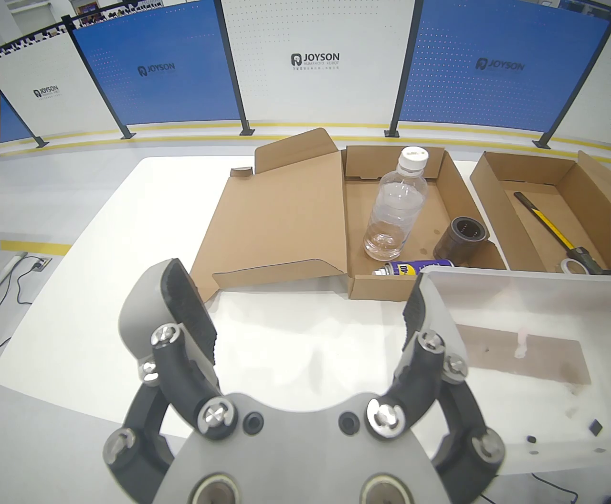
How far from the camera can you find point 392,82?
73.59 inches

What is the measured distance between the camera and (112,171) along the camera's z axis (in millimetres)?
2123

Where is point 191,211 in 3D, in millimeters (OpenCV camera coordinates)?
(-241, -112, 497)

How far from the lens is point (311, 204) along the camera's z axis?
0.41 m

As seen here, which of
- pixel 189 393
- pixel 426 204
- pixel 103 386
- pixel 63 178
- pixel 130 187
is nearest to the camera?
pixel 189 393

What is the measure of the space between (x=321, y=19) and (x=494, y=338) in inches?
91.83

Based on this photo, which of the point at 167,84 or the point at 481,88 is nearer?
the point at 481,88

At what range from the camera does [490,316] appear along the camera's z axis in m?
0.33

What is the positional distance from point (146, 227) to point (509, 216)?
69.3 centimetres

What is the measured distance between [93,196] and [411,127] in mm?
2974

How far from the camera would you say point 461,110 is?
193.7cm

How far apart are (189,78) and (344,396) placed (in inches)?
110.59

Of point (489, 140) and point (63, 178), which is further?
point (63, 178)

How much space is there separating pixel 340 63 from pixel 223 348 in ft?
7.73

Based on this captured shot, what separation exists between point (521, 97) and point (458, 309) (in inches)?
102.85

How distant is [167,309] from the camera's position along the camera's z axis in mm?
88

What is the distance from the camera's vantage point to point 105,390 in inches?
11.89

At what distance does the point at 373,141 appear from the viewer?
2.10 meters

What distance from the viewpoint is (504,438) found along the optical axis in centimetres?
24.2

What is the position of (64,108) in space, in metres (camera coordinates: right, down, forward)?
(-2.716, -1.765, 2.359)

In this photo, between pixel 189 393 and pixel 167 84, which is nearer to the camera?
pixel 189 393

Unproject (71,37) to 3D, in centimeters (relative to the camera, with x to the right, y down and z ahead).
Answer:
(-211.2, -206.6, 178.7)

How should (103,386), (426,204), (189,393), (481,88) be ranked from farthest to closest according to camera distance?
(481,88), (426,204), (103,386), (189,393)
